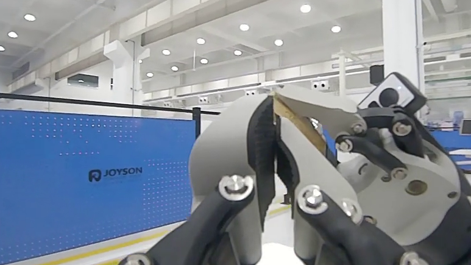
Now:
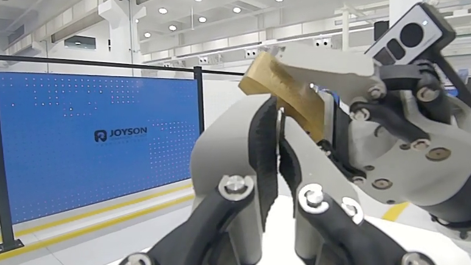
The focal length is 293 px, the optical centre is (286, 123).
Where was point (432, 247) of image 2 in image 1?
out of view
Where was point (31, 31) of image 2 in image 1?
[36, 69]
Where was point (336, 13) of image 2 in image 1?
[333, 57]
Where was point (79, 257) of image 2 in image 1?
out of view
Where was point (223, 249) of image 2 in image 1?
on the gripper
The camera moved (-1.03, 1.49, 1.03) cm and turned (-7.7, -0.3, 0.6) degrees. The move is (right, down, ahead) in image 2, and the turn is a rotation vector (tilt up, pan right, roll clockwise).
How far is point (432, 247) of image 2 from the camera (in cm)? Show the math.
Same point in image 1: out of view, so can't triangulate
Depth by eye ≈ 50.7 cm
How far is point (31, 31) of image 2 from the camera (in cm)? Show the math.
Same point in image 1: (36, 69)
Lens distortion: too large to triangulate
Depth by eye ≈ 658.1 cm
